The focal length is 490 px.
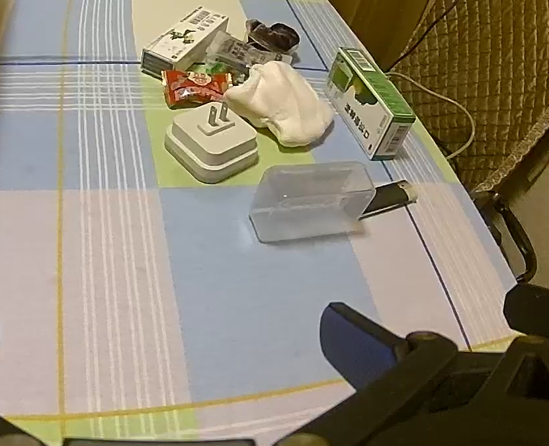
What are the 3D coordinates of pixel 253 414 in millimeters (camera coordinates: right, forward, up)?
(-8, 290, -118)

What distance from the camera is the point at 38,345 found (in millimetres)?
269

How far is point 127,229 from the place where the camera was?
1.133ft

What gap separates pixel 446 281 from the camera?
40.8 centimetres

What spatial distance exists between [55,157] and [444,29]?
0.908 meters

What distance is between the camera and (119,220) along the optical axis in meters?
0.347

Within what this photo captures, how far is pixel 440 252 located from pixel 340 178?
0.127 meters

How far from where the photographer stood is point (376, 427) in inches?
2.76

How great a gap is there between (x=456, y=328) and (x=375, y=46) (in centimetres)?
95.2

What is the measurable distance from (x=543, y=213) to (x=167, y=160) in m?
0.823

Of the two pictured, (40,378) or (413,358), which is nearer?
(413,358)

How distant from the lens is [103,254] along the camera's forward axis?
12.78 inches

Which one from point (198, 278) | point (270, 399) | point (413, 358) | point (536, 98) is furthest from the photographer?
point (536, 98)

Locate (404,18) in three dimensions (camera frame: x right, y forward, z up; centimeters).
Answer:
(34.6, 113.4, 49.3)

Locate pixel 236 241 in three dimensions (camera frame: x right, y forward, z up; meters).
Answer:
(-0.028, 0.369, -0.014)

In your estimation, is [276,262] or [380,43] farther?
[380,43]

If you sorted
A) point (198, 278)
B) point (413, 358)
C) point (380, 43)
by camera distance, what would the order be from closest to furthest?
point (413, 358) → point (198, 278) → point (380, 43)

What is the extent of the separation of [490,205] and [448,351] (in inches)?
35.46

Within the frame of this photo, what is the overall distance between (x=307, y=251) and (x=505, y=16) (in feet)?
2.494

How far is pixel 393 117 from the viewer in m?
0.441

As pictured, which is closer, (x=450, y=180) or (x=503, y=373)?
(x=503, y=373)

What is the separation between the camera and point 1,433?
5.8 centimetres

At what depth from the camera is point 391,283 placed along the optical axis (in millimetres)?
388
